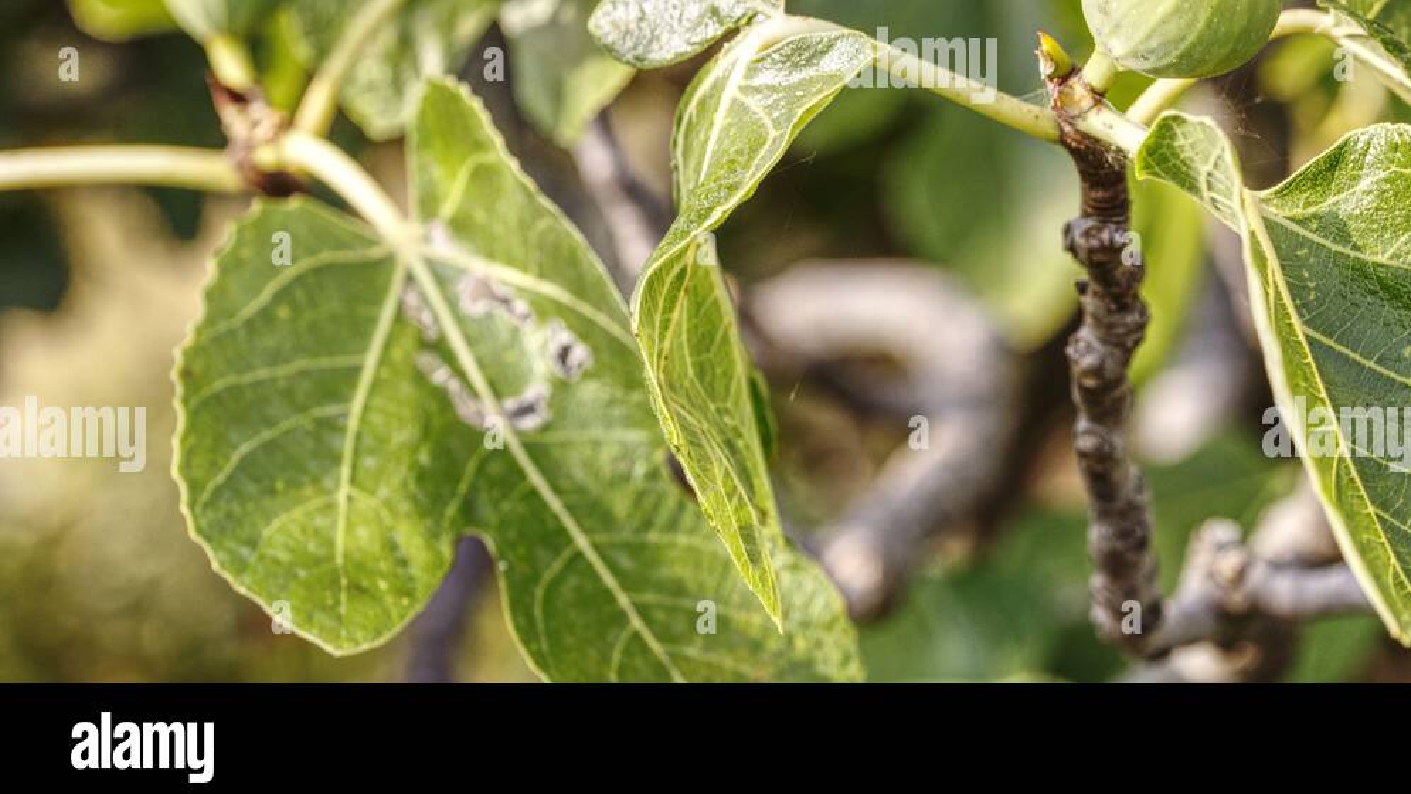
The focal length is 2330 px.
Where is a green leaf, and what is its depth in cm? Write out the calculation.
Location: (410, 448)
Edges: (221, 260), (852, 675)
Apparent span = sqrt((852 - 221)^2 + (675 - 260)^2) = 755 px
True span ≈ 13.0 cm
Distance = focal length * true span / apparent span = 2330 * 13.0 / 755 = 40.1 cm
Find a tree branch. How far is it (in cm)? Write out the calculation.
Location: (1111, 382)
Edges: (1078, 73), (1134, 652)
Apparent span = sqrt((1134 - 1078)^2 + (652 - 73)^2) = 582 px
True span ≈ 9.0 cm
Distance = focal length * true span / apparent span = 2330 * 9.0 / 582 = 36.0 cm
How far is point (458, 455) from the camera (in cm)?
40.8
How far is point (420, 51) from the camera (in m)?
0.45
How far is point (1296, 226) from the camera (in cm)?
33.1
